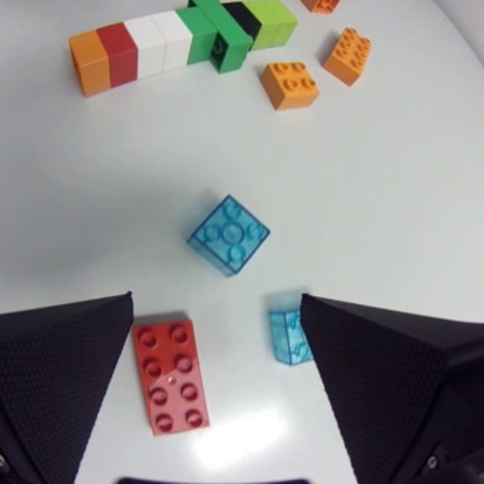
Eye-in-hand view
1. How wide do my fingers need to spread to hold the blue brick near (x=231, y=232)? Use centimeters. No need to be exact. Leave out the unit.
3
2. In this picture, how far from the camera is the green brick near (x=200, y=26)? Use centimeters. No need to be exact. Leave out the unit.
18
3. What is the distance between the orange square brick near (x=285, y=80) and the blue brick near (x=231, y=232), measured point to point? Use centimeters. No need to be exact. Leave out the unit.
12
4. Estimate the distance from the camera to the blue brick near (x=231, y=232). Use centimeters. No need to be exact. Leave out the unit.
16
